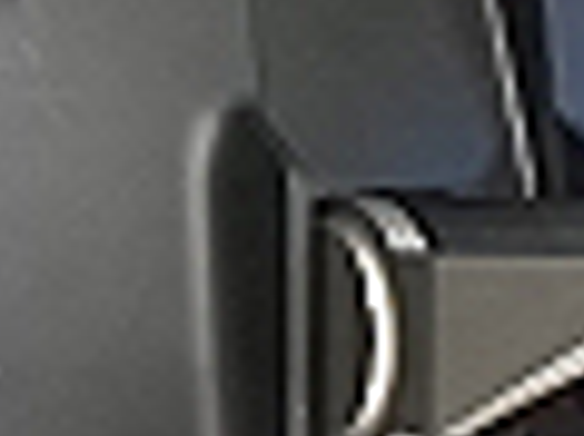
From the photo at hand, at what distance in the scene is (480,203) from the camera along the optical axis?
0.430 meters

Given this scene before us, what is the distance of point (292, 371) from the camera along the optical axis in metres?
0.412

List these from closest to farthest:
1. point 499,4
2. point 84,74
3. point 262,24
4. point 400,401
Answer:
point 400,401 → point 84,74 → point 262,24 → point 499,4

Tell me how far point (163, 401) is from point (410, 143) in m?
0.227

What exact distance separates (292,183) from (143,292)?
0.281ft

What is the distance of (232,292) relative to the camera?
42.6 cm

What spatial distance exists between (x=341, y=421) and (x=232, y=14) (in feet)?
0.692

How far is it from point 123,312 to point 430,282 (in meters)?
0.140

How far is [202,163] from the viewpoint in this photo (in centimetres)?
44.0

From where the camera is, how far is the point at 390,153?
1.773 feet

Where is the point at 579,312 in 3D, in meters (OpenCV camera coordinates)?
(0.099, 0.033, 0.338)

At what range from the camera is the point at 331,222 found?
407mm

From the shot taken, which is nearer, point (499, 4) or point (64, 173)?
point (64, 173)

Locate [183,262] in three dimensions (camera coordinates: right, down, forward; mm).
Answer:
(-53, 21, 428)

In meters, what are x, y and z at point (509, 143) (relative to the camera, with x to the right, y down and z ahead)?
(0.129, -0.045, 0.578)

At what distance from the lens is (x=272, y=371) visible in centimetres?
41.7

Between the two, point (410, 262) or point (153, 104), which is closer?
point (410, 262)

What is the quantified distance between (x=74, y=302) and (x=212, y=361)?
0.071 m

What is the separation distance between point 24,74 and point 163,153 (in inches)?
3.03

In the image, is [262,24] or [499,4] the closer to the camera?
[262,24]

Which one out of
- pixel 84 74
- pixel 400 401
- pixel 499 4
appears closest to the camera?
pixel 400 401

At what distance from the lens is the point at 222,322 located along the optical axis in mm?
425

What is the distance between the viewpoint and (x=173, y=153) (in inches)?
17.21
